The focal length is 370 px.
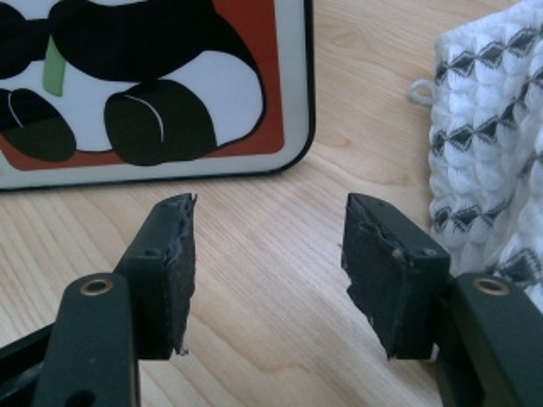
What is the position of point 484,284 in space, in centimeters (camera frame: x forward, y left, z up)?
(7.2, -4.0, -1.5)

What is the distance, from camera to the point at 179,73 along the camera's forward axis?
0.146 meters

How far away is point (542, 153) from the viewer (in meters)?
0.109

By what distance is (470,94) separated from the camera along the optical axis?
0.163 metres

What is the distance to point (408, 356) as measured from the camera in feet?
0.266

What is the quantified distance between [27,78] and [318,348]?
166 millimetres

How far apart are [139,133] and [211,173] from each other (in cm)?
3.9

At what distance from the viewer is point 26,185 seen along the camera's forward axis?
195mm

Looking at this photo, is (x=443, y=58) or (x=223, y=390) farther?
(x=443, y=58)

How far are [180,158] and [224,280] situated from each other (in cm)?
6.2

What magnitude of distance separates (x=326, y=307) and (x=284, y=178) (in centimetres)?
6.5

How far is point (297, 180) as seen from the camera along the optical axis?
0.184 meters

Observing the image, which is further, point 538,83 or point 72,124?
point 72,124

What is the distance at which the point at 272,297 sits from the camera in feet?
0.528

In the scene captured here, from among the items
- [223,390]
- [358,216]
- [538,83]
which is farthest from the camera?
[223,390]

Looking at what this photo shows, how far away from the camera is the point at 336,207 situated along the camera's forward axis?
17.6cm

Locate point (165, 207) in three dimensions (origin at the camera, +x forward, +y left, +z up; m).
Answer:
(0.090, 0.027, -0.001)

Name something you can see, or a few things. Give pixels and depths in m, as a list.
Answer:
- white knitted cloth (525, 161): 0.114 m
